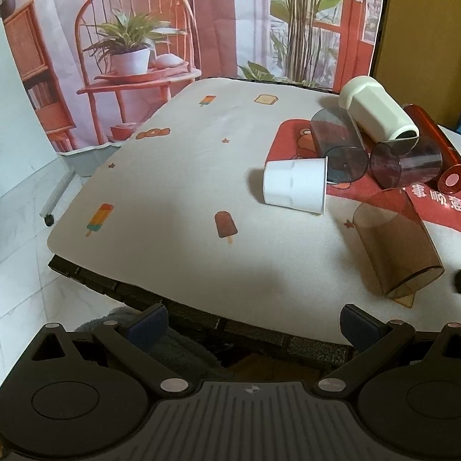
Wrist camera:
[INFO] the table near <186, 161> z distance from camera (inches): 13.4
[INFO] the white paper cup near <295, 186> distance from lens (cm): 25.4
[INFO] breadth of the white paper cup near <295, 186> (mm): 63
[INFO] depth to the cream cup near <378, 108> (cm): 32.6
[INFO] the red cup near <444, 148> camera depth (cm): 29.7
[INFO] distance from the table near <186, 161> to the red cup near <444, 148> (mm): 370
